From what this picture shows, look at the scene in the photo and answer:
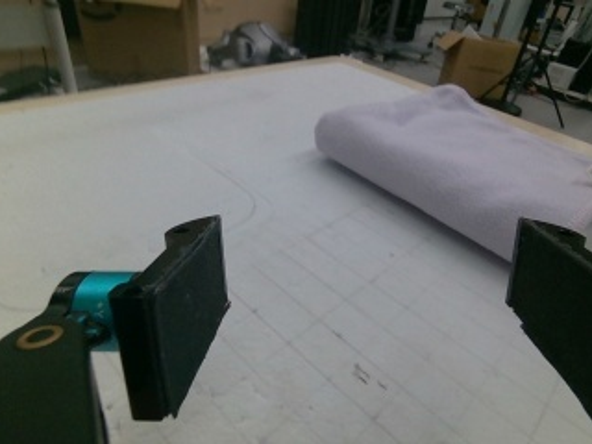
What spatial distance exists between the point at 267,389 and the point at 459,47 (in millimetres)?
2794

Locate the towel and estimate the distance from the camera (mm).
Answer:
(463, 158), 261 mm

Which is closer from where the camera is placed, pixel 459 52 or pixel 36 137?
pixel 36 137

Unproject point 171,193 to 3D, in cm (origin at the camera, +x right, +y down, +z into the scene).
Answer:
(-7.9, -1.8, 26.4)

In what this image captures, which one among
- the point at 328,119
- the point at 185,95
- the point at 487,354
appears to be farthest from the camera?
the point at 185,95

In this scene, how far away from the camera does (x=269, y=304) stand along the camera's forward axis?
0.639 ft

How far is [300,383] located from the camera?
0.162 meters

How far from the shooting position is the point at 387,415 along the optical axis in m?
0.154

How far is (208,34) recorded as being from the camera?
2.657 metres

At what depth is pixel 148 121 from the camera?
34.7cm

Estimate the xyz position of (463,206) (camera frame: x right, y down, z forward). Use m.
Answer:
(0.101, -0.010, 0.235)

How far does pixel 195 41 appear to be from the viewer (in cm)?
220.1

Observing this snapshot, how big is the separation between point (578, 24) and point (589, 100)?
24.11 inches

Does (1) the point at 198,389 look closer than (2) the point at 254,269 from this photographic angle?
Yes

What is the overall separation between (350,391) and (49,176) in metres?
0.229

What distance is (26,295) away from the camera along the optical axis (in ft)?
0.616

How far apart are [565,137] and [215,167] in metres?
0.441

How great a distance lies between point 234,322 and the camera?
7.25 inches
